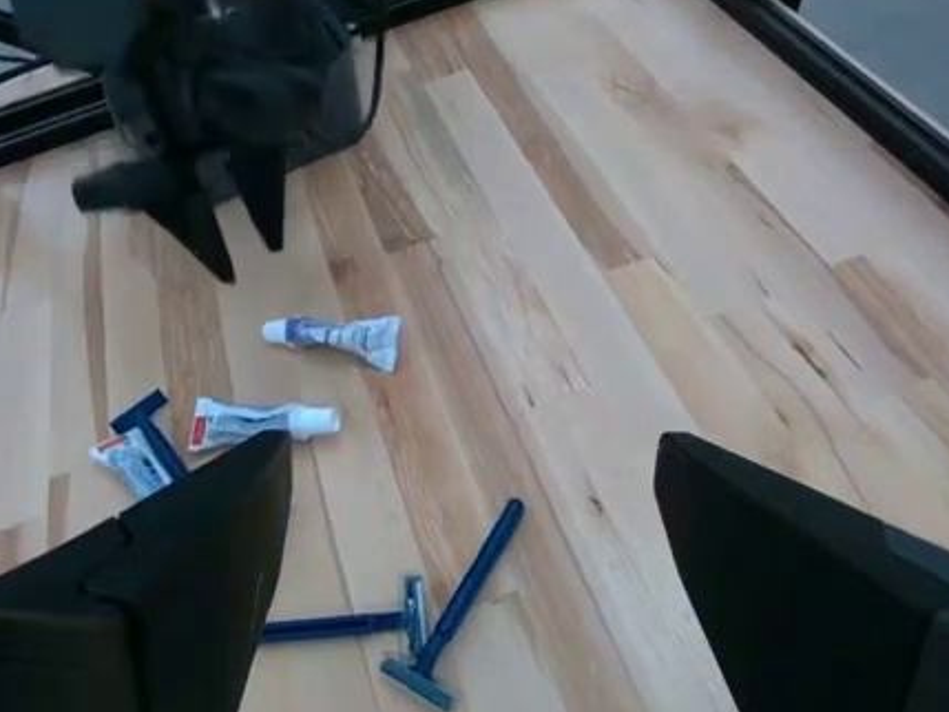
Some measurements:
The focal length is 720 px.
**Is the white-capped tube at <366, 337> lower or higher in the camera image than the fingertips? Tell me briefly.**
In the camera image, the white-capped tube at <366, 337> appears higher than the fingertips.

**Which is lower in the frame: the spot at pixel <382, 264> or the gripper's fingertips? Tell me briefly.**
In the frame, the gripper's fingertips appear lower than the spot at pixel <382, 264>.

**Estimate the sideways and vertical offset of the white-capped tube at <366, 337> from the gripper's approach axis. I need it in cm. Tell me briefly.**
Move 3.9 cm left and 11.1 cm down.

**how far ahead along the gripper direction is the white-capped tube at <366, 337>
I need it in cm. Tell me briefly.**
Around 35.0 cm to go.

